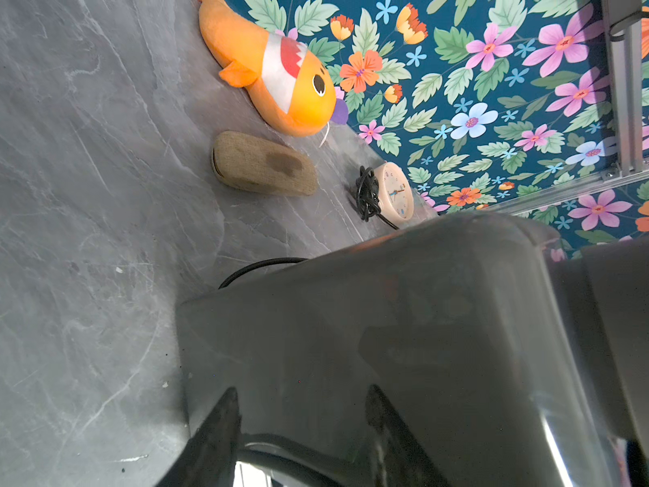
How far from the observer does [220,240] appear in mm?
306

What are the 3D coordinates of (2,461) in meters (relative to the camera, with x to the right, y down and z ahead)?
(-0.206, 0.131, 0.159)

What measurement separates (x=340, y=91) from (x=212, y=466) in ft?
1.952

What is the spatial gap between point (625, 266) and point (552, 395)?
5.5cm

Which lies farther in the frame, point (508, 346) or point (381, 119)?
point (381, 119)

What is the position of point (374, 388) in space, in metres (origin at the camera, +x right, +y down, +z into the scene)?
(0.016, 0.045, 0.090)

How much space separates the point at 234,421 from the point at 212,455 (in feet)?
0.059

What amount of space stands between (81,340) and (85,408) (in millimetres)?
47

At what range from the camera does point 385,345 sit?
99mm

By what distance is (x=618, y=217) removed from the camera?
681mm

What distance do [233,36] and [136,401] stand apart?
1.233ft

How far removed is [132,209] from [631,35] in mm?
694

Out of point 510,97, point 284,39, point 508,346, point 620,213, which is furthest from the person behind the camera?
point 620,213

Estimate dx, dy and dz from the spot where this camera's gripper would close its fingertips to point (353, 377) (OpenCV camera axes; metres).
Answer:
(0.017, -0.001, 0.014)

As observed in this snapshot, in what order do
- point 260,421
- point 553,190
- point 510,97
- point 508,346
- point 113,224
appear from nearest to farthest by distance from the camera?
point 508,346, point 260,421, point 113,224, point 510,97, point 553,190

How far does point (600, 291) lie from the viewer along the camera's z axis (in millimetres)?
98

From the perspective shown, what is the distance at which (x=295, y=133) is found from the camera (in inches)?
14.91

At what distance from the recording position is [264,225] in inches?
14.07

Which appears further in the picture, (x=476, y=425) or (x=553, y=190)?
(x=553, y=190)

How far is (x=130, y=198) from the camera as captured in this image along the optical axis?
0.248 metres

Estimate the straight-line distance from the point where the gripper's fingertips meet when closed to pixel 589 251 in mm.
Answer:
114

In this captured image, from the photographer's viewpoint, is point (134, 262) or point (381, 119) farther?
point (381, 119)

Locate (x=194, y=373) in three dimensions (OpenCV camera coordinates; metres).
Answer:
(-0.111, 0.104, 0.224)

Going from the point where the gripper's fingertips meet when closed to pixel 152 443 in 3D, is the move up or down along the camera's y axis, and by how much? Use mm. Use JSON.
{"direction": "down", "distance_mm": 106}

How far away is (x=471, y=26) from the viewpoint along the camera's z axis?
451 millimetres

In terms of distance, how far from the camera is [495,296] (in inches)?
3.09

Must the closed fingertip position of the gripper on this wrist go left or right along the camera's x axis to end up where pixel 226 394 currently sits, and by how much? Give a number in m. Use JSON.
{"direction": "left", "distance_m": 0.026}
